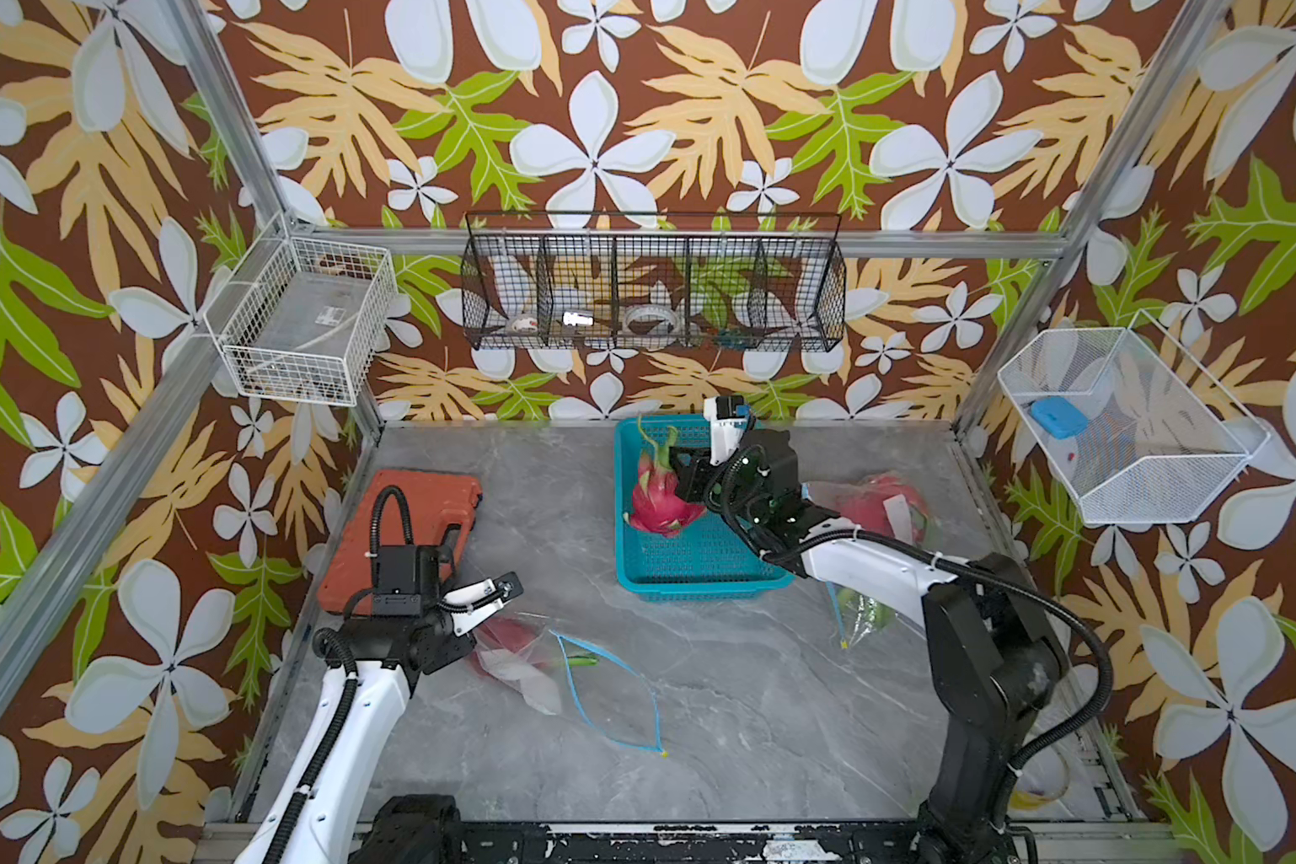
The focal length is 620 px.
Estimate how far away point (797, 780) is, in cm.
82.2
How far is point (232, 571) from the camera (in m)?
0.829
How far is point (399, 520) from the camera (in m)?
0.700
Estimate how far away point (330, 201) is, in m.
0.912
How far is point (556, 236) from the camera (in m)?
0.922
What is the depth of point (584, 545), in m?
1.052
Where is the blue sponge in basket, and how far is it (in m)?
(1055, 413), 0.875 m
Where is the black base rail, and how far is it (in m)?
(508, 857), 0.758 m
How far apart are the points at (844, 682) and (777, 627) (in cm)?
12.3
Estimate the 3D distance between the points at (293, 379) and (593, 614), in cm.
53.6
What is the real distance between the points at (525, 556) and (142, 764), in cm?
54.3
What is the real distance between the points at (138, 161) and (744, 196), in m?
0.742
